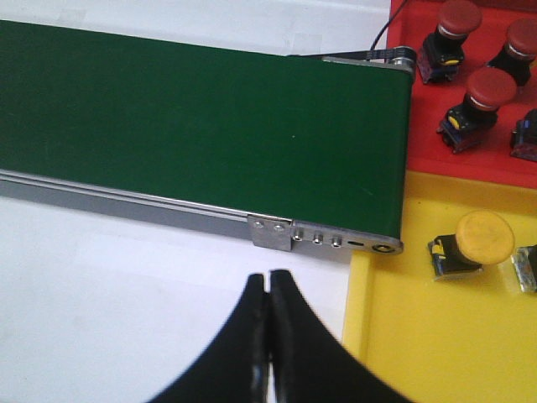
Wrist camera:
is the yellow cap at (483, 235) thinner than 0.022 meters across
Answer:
no
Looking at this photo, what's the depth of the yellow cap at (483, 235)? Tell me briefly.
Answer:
The depth of the yellow cap at (483, 235) is 0.282 meters.
